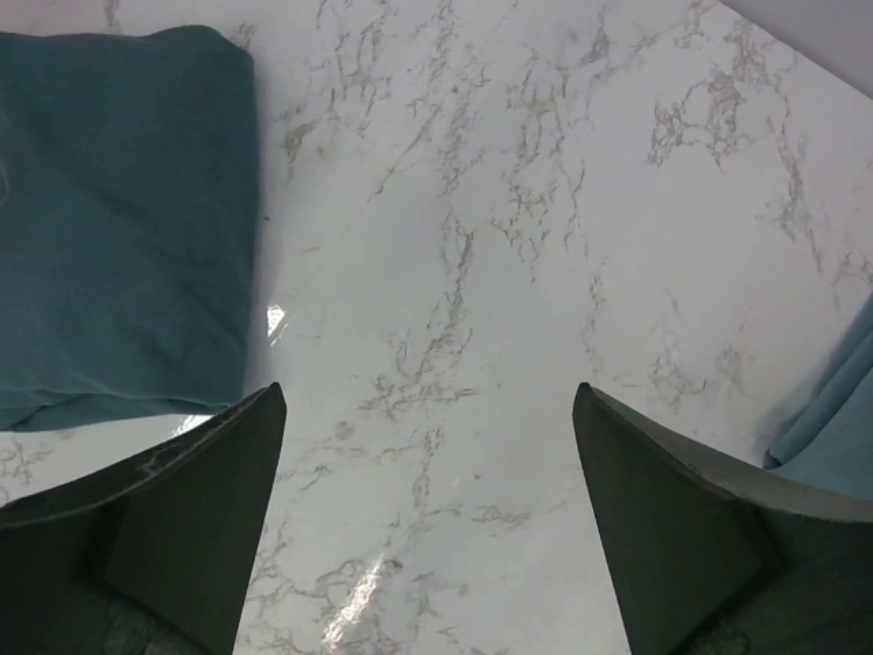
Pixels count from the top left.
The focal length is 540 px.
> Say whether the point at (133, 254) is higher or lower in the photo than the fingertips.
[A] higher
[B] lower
A
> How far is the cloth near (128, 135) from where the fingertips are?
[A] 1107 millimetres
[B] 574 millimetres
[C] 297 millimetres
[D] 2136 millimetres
C
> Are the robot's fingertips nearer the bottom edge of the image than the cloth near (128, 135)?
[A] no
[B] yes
B
